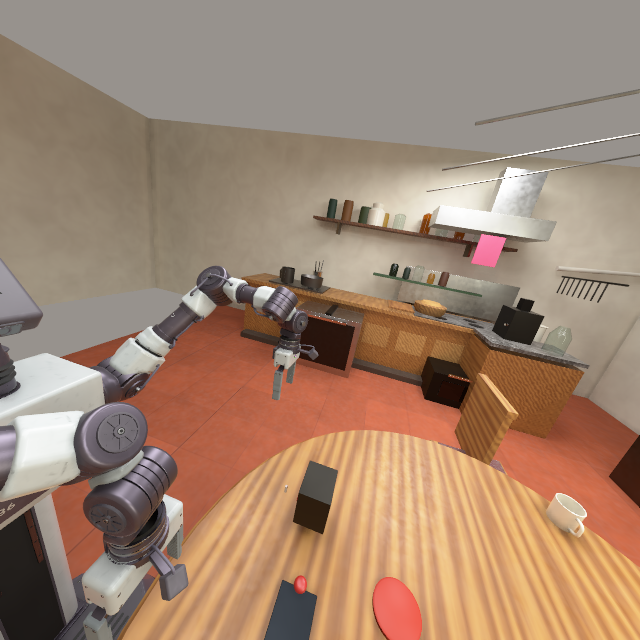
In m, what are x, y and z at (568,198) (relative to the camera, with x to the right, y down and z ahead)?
(3.399, -1.662, 3.289)

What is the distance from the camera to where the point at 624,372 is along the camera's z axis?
343.8 centimetres

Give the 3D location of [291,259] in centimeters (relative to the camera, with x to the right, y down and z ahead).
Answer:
(-53.1, -112.6, 447.6)

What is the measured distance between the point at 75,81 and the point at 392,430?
6.188 meters

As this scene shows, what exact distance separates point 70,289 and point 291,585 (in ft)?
17.364

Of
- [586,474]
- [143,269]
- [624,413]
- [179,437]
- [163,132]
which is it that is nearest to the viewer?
[179,437]

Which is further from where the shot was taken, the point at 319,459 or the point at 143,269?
the point at 143,269

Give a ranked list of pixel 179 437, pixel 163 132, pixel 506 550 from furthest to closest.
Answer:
1. pixel 163 132
2. pixel 179 437
3. pixel 506 550

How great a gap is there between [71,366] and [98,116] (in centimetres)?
539.7

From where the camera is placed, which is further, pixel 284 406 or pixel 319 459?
pixel 284 406

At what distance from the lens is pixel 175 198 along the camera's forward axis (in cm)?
472.6

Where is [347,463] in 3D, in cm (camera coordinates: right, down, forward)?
(12.0, 62.5, 104.7)

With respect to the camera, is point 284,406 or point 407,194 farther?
point 407,194

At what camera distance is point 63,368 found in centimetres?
52.4

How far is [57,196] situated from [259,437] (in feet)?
14.986

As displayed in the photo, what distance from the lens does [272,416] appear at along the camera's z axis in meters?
2.283

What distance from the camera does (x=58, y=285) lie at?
3752mm

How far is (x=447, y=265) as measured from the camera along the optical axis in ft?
12.688

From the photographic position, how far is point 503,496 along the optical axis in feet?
3.370

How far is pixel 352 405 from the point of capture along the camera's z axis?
265.2 centimetres

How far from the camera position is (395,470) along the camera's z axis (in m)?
1.056

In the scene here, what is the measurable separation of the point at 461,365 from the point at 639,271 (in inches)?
111.54

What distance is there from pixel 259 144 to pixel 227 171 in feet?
2.469
